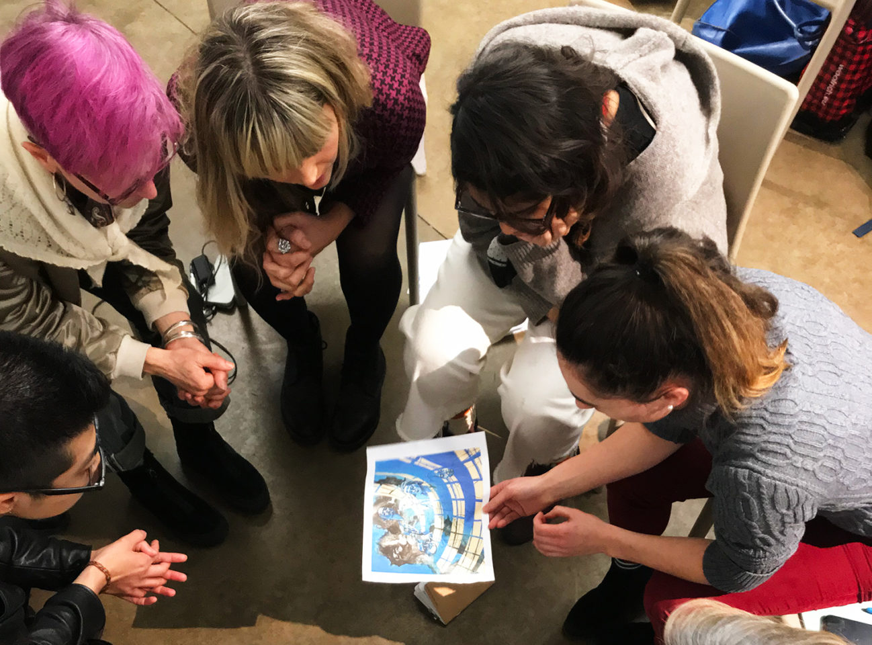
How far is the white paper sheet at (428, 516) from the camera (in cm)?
141.3
